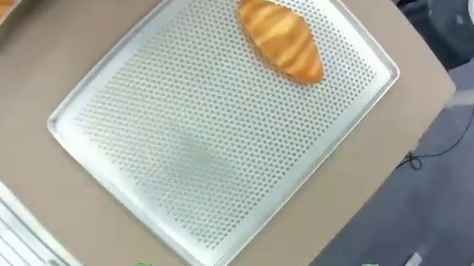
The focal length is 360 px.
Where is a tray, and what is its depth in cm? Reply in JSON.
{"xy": [199, 137], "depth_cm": 45.4}
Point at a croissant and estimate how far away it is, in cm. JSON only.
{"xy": [279, 32], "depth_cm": 41.2}
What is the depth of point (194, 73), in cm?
44.5
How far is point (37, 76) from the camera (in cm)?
40.4
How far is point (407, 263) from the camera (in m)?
1.545
